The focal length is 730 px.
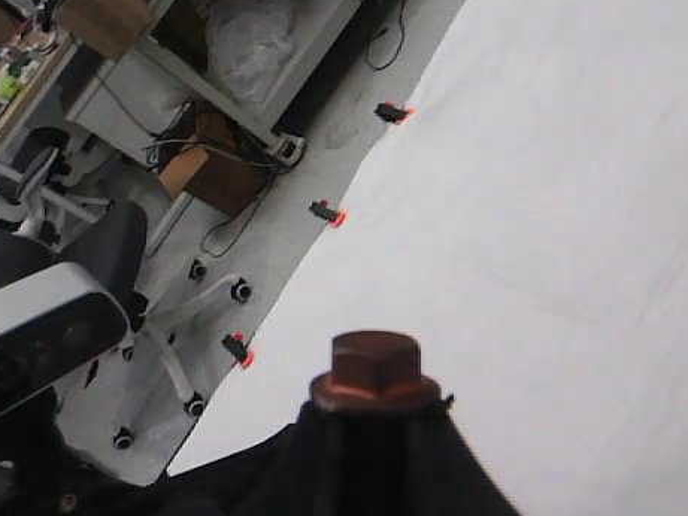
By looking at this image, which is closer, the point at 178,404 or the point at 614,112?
the point at 614,112

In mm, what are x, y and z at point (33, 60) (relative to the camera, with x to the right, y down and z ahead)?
(-1065, -681, 2547)

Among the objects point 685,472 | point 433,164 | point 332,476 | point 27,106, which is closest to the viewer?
point 332,476

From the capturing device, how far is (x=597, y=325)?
0.473 meters

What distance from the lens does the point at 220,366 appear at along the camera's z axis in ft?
6.940

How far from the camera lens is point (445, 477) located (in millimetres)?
90

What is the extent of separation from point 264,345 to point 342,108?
1.661 metres

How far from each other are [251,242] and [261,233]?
46mm

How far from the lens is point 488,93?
0.673m

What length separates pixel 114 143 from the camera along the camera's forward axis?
99.92 inches

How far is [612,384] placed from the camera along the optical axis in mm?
447

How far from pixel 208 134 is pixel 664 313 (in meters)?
2.047

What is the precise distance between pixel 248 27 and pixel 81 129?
1.138 meters

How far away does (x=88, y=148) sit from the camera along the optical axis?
340.6 centimetres

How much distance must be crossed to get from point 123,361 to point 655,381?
2382 millimetres

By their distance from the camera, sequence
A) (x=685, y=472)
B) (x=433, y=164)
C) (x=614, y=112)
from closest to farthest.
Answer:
1. (x=685, y=472)
2. (x=614, y=112)
3. (x=433, y=164)

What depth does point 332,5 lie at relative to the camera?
7.630ft

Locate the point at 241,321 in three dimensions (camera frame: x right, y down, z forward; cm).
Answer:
(-29.8, 18.3, 214.8)

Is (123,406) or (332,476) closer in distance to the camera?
(332,476)

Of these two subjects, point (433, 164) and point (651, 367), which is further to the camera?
point (433, 164)

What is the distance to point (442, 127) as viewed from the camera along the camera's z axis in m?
0.698

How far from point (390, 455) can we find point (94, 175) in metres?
3.563

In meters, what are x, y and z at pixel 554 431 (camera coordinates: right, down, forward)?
(0.132, 0.109, 0.461)
